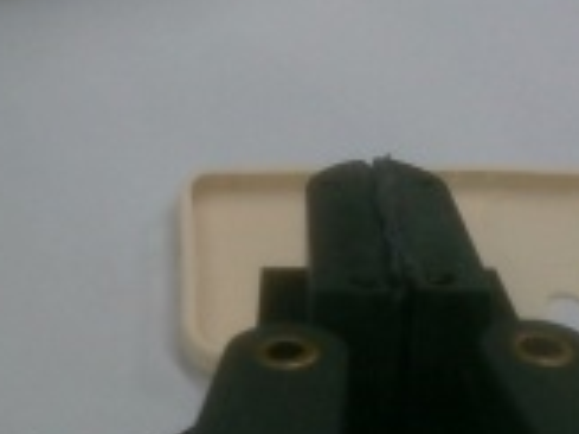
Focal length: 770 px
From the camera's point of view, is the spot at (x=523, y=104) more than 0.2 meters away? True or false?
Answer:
true
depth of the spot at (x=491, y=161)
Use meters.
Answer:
0.316 meters
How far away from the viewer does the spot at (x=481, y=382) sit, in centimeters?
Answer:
7.0 centimeters
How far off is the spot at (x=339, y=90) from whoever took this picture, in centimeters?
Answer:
33.8 centimeters
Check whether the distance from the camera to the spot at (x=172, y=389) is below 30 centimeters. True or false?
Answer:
true
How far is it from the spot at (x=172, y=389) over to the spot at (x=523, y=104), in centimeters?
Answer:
21.0 centimeters
